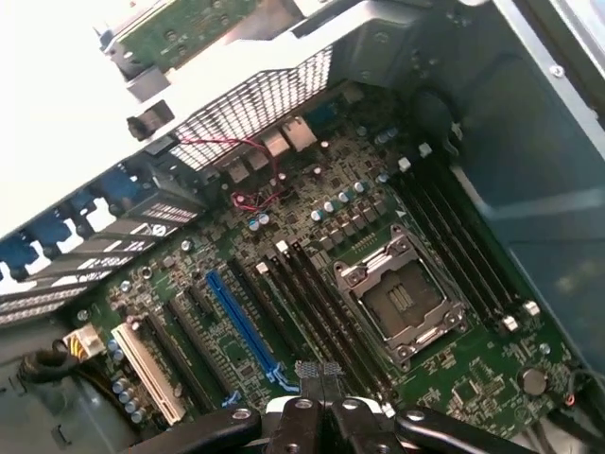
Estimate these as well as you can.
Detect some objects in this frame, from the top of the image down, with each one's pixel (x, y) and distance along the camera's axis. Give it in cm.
green circuit board: [170, 33], 27.0 cm
green computer motherboard: [397, 281], 30.0 cm
black cable: [58, 344], 28.3 cm
black cable: [50, 365], 24.7 cm
black cable: [558, 418], 30.7 cm

